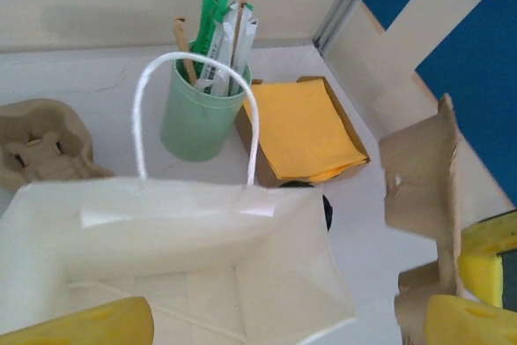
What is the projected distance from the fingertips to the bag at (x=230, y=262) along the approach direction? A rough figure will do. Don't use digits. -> Thirty-one centimetres
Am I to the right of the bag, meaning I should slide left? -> Yes
